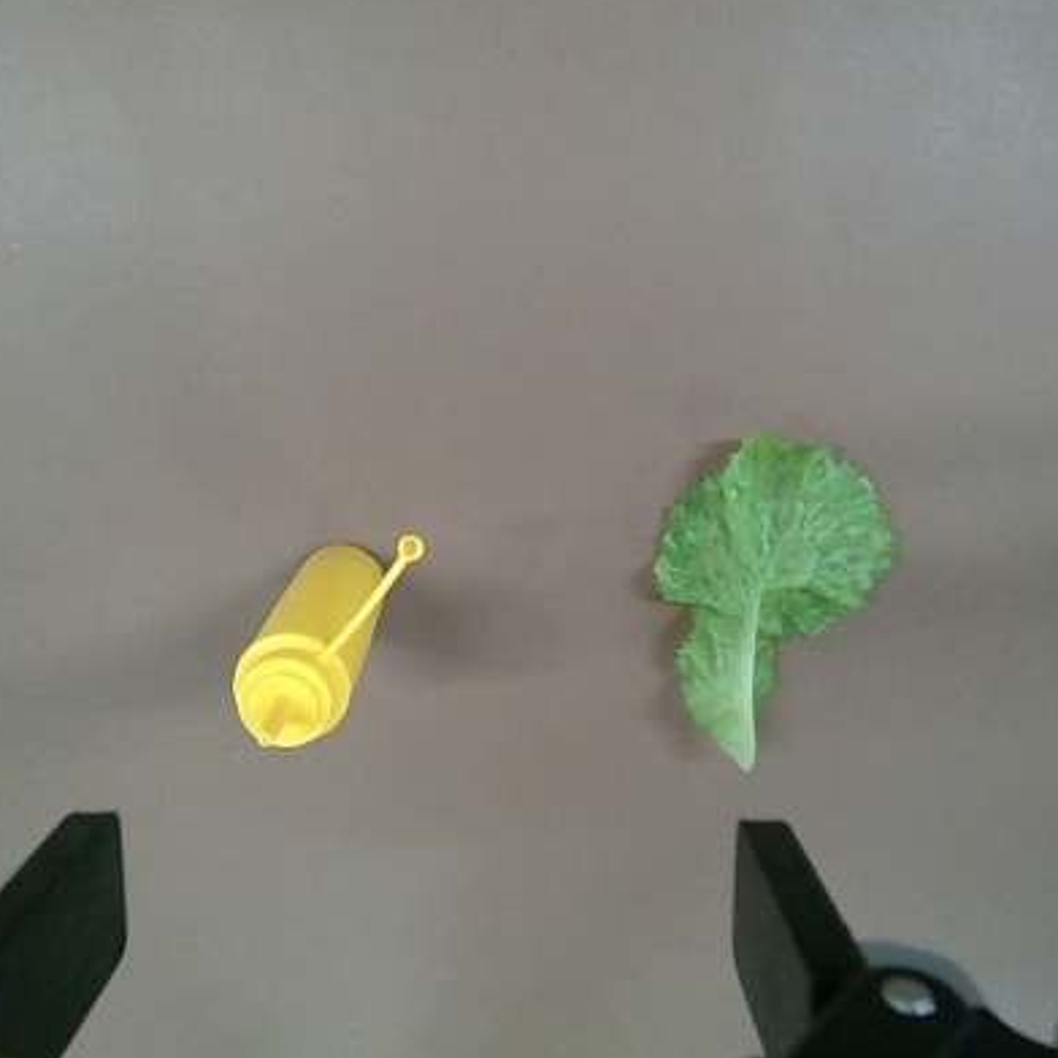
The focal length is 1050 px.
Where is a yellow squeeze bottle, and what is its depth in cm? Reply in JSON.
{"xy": [299, 669], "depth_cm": 41.4}
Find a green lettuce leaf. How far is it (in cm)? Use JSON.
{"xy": [780, 542], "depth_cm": 53.9}
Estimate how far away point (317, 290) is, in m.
0.530
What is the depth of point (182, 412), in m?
0.542
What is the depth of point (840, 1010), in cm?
10.3
